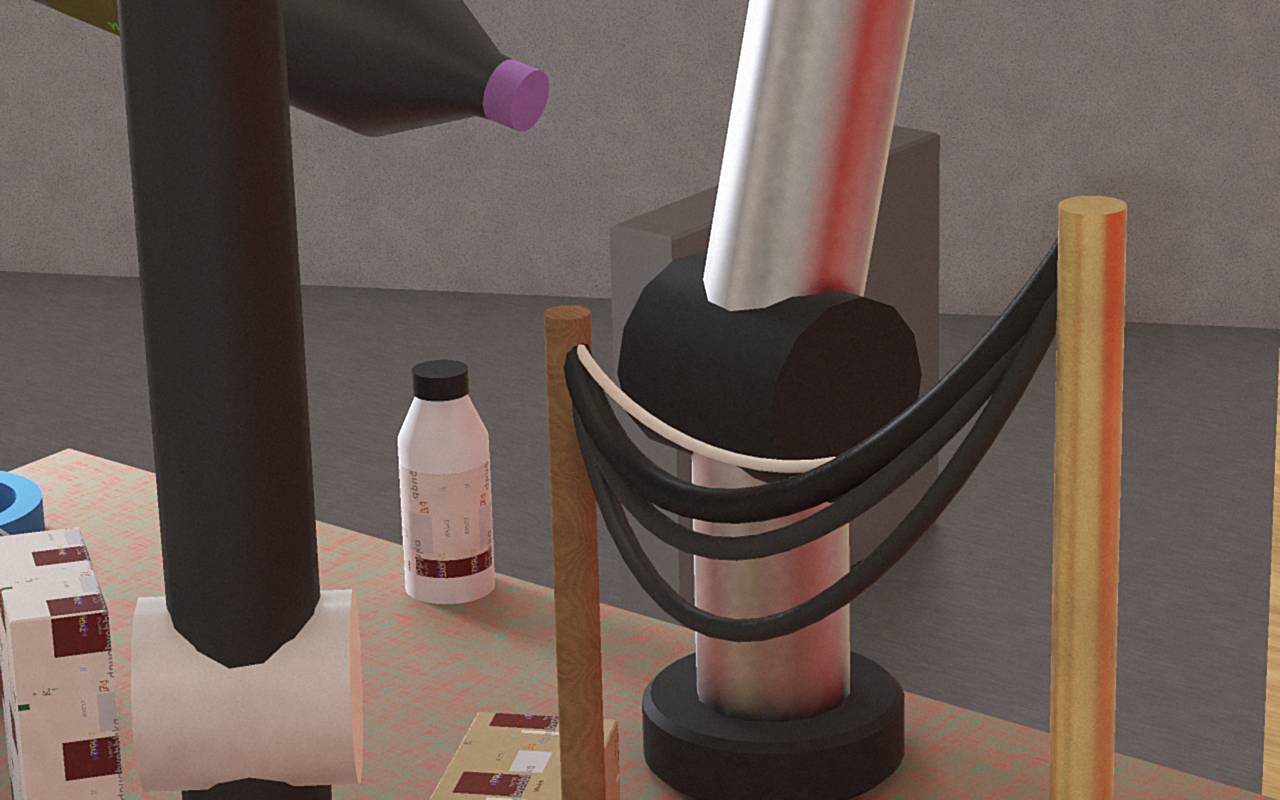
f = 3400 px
Report the depth value at the bottle located at (x=445, y=489). Give it in centimetres. 179 cm
Camera-to-surface at (x=1114, y=8) range (centimetres)? 495 cm
is the surface at (x=791, y=517) closer than 60 cm to the camera
Reply YES or NO. NO
How far back from the lens is the surface at (x=808, y=738) (centimetres)? 157 cm
Looking at this photo, is the surface at (x=762, y=775) farther from the camera than the surface at (x=268, y=522)? Reply YES or NO. YES
Does the surface at (x=7, y=703) lie farther from the camera than the surface at (x=303, y=137)? Reply YES or NO. NO
If you stretched a string from the bottle located at (x=445, y=489) straight to the surface at (x=791, y=517), how long would it be (centimetres)? 30 cm
